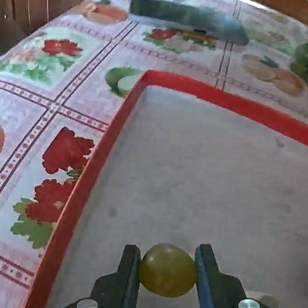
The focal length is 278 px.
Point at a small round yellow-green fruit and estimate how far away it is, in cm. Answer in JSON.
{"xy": [167, 270], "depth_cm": 11.1}
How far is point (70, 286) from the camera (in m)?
0.14
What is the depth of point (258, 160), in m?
0.21
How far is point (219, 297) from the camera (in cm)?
8.4
